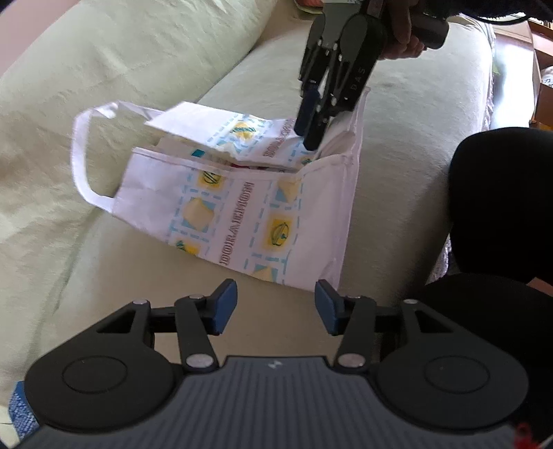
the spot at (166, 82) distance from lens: 18.3 inches
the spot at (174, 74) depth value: 18.4 inches
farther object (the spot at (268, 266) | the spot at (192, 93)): The spot at (192, 93)
